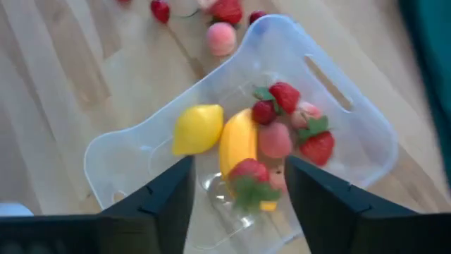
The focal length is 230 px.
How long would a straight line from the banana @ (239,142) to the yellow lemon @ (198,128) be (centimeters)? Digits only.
3.9

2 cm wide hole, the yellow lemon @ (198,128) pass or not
no

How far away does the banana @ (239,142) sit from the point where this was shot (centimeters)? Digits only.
20.6

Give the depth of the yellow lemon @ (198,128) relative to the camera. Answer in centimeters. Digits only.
21.0

